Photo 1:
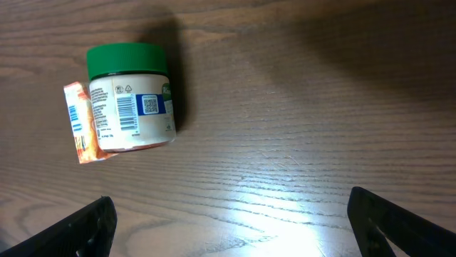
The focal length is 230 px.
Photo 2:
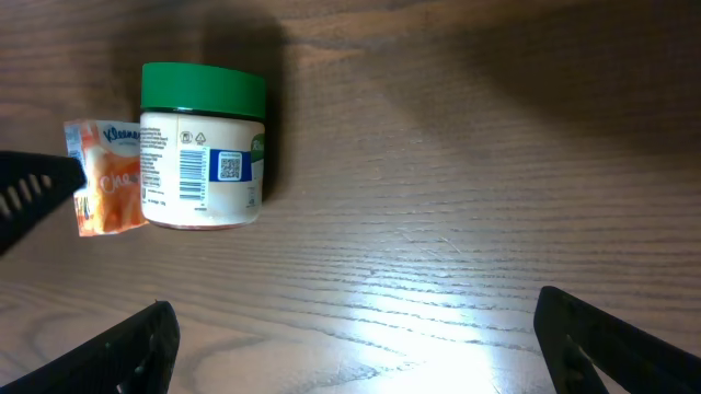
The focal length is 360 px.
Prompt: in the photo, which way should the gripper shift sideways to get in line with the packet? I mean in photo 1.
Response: left

